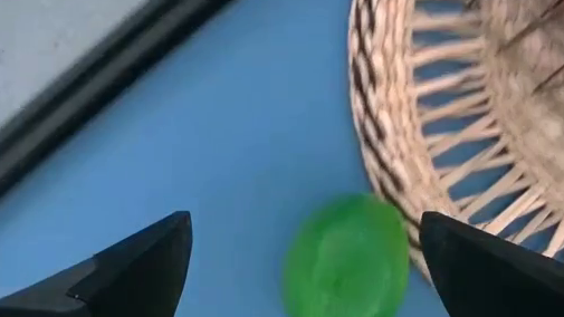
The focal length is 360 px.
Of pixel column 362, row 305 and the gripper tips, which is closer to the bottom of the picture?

Pixel column 362, row 305 is closer to the bottom edge than the gripper tips.

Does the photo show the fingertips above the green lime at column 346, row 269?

Yes.

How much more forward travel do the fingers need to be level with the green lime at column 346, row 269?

3.0 centimeters ahead.

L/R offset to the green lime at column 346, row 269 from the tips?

I'd say 2.0 centimeters to the right.

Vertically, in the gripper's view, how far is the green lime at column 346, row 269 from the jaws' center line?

Should be 3.5 centimeters down.

